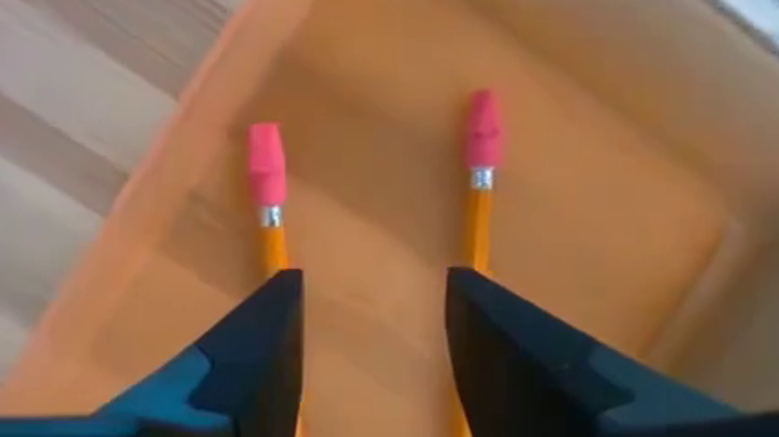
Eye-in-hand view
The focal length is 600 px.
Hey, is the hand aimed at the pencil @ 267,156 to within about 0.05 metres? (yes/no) yes
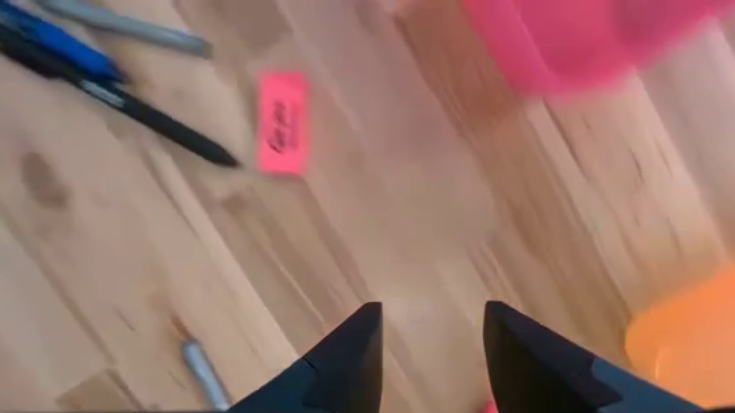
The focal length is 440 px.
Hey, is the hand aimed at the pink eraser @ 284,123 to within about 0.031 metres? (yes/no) no
